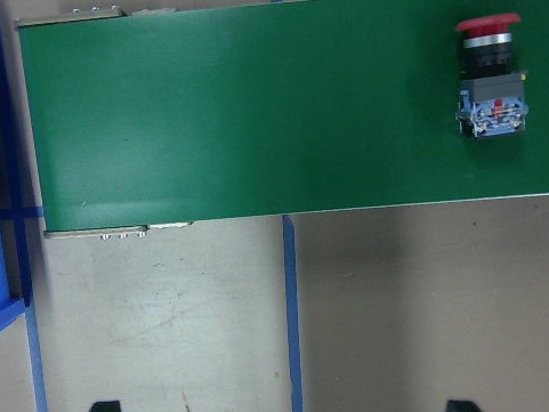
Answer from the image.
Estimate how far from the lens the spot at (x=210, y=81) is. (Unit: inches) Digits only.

15.0

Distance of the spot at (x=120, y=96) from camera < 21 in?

yes

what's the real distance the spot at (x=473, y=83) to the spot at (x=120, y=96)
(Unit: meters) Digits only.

0.246

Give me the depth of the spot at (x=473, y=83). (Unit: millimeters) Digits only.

367

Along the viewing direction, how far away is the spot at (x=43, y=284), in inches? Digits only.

18.4

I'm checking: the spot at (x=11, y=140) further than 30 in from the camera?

no

